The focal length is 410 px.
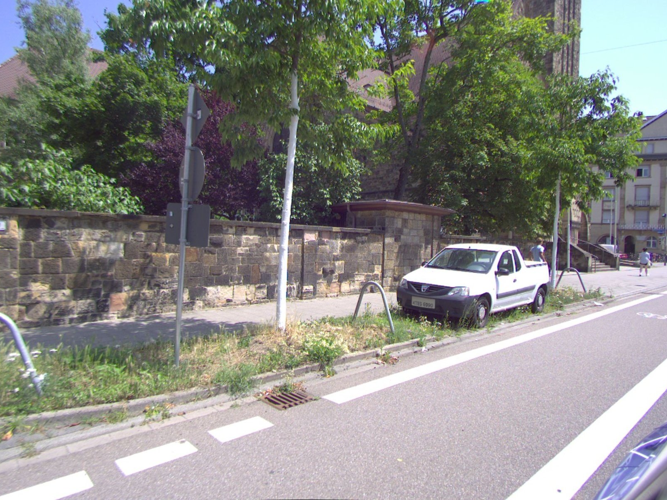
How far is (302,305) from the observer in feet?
29.7

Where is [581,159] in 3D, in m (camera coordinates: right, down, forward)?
(6.64, -2.35, 11.48)

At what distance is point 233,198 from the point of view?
1280cm

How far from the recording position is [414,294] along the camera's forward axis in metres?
8.19

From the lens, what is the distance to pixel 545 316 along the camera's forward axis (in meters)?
9.44

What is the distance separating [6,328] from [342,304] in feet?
20.1

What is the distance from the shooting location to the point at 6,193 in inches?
374

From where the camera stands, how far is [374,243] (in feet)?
39.4

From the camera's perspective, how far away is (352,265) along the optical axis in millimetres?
11338

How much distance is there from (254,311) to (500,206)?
44.6 feet

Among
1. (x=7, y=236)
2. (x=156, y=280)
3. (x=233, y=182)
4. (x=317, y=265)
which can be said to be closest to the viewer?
(x=7, y=236)

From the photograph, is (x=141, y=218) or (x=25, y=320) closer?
(x=25, y=320)

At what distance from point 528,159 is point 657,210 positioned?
68145 mm

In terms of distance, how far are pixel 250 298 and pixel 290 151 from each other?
428cm

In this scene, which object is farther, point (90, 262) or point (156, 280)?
point (156, 280)

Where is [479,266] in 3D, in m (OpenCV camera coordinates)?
(2.89, 0.32, 8.43)

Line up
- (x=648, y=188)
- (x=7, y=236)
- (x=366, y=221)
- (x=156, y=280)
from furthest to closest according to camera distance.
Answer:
(x=648, y=188)
(x=366, y=221)
(x=156, y=280)
(x=7, y=236)

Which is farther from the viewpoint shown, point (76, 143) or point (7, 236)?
point (76, 143)

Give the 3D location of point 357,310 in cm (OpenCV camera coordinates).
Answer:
(49, 119, 853)

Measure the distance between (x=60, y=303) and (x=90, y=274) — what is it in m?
0.62

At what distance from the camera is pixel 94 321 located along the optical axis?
6.85 metres

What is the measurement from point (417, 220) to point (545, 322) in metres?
5.58

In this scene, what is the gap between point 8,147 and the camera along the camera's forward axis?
20344 mm
